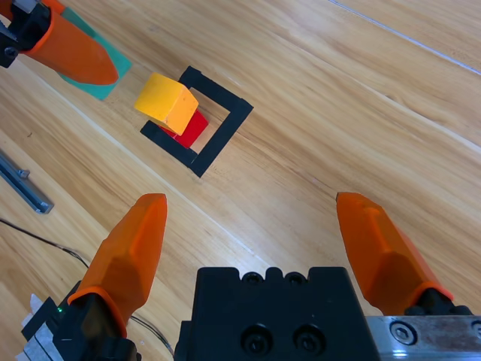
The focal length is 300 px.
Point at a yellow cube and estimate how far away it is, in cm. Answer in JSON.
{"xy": [166, 101], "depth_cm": 27.3}
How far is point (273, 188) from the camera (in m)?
0.322
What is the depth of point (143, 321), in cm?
32.8
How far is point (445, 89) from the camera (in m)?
0.299
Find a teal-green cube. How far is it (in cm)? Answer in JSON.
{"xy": [101, 92], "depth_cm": 23.0}
